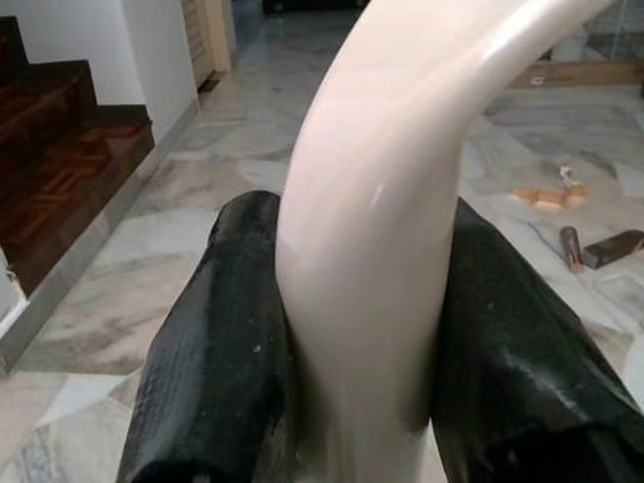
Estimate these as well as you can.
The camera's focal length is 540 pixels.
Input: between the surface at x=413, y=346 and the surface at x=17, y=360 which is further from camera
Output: The surface at x=17, y=360 lies farther out.
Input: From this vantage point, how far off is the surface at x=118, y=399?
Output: The depth is 106.3 centimeters.
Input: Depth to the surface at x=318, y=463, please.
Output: Maybe 7.5 centimeters.
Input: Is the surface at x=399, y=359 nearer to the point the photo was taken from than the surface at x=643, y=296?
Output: Yes.
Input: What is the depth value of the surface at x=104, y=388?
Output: The camera is 108.7 centimeters from the surface at x=104, y=388.
